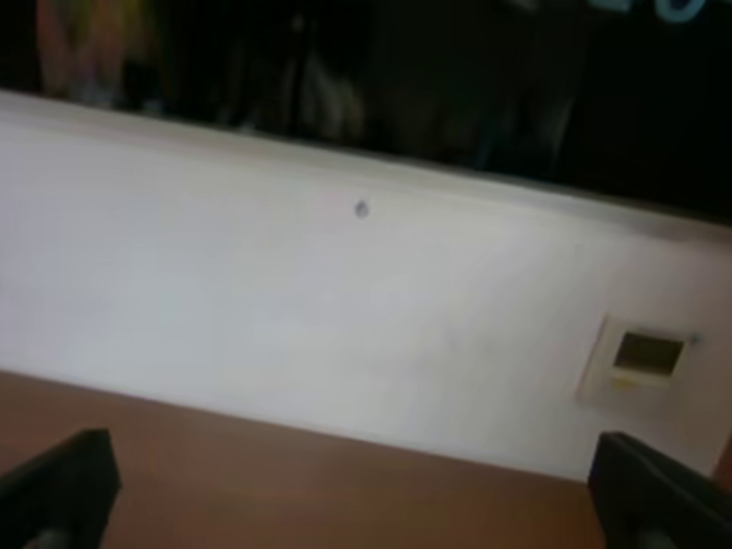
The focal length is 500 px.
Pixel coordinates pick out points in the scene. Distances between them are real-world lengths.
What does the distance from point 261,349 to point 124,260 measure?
218 mm

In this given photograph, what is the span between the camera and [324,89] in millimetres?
571

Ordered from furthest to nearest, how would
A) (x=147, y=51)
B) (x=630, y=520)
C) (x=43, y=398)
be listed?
(x=43, y=398), (x=147, y=51), (x=630, y=520)

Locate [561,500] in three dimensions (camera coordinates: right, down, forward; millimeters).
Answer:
(267, 310, 683)

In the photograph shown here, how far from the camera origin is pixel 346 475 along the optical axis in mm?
643

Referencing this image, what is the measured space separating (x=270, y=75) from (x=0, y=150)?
35.7 cm

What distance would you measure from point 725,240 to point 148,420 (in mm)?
773

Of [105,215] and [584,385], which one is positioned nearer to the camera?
[105,215]

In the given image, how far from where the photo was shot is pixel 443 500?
0.635 m

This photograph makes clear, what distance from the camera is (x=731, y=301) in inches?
25.01

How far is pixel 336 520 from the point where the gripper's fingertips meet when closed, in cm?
53.6

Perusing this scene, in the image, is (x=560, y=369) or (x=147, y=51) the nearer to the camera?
(x=147, y=51)

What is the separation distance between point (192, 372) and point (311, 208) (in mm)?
296

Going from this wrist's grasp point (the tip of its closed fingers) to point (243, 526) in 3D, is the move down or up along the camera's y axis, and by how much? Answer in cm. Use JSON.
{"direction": "down", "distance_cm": 24.0}

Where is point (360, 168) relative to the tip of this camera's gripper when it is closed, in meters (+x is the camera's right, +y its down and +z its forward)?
(-0.003, -0.163, 0.506)

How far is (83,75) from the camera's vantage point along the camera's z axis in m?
0.567

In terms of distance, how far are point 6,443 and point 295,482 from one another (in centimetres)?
34.7

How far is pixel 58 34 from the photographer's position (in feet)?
1.811

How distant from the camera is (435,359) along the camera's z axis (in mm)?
679

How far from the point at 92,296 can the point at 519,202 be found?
1.887 feet

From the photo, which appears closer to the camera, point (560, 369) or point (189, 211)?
point (189, 211)

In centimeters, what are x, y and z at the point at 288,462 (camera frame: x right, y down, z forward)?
(-10.1, 24.6, 64.2)

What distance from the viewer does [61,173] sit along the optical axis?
0.606 metres

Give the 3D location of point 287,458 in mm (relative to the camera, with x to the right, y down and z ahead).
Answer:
(-104, 242, 647)

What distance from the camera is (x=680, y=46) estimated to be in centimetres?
54.7

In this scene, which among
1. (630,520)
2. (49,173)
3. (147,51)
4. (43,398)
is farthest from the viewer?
(43,398)

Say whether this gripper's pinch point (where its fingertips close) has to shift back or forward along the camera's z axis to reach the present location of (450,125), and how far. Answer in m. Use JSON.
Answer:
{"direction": "forward", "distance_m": 0.488}
